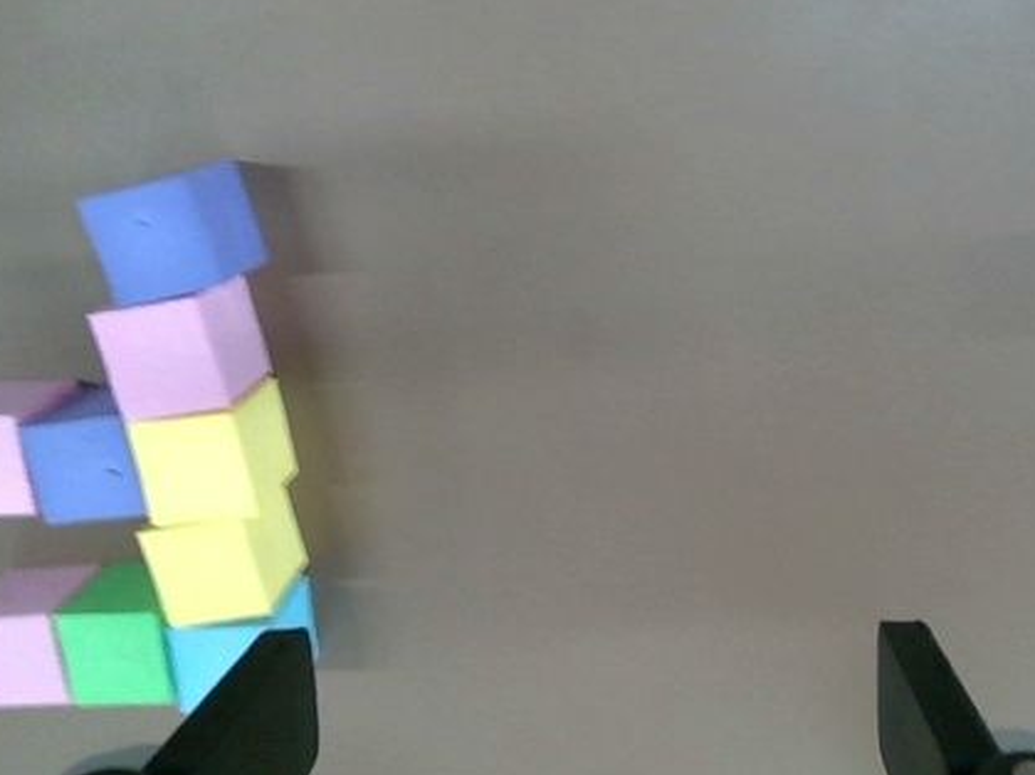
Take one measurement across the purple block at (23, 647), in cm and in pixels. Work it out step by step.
Actual span ~ 8.3 cm
Endpoints: (20, 570), (27, 706)
Span in pixels = sqrt((27 - 20)**2 + (706 - 570)**2) = 136 px
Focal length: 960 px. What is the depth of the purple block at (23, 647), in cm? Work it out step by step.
Depth = focal length * actual span / span in pixels = 960 * 8.3 / 136 = 58.6 cm
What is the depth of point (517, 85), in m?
0.527
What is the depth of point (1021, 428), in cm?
57.4
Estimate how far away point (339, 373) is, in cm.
57.2
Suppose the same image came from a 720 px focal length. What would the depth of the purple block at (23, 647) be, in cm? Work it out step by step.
Depth = focal length * actual span / span in pixels = 720 * 8.3 / 136 = 43.9 cm
